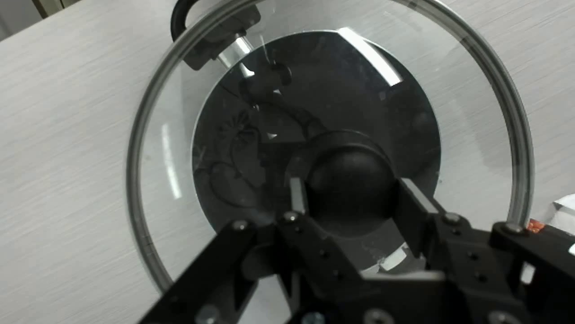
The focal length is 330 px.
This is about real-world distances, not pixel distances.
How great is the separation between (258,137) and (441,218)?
118 millimetres

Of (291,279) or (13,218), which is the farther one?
(13,218)

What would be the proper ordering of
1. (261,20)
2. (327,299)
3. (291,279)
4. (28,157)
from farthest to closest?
1. (28,157)
2. (261,20)
3. (291,279)
4. (327,299)

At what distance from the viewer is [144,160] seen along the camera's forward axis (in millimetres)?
207

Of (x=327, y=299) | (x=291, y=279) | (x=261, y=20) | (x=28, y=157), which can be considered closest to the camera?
(x=327, y=299)

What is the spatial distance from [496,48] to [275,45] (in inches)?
13.99

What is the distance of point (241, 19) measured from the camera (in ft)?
0.669

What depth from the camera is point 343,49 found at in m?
0.206

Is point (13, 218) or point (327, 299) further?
point (13, 218)

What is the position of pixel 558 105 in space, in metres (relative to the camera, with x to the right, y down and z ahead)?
(0.356, -0.076, 0.436)

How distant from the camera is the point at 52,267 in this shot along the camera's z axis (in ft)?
1.394

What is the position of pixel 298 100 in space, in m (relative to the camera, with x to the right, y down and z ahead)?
(0.007, -0.039, 0.207)

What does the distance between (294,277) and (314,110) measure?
0.124 meters

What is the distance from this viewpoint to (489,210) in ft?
1.486

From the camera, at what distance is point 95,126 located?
40.1 cm

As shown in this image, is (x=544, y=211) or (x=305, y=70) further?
(x=544, y=211)

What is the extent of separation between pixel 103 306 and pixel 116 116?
0.251m

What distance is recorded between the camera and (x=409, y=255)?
8.45 inches

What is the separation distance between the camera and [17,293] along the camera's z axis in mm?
427

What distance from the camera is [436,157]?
0.213m

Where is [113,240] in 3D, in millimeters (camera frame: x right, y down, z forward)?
(-225, 99, 424)

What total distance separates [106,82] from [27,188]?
6.55 inches

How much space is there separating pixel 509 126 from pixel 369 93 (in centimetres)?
9.4
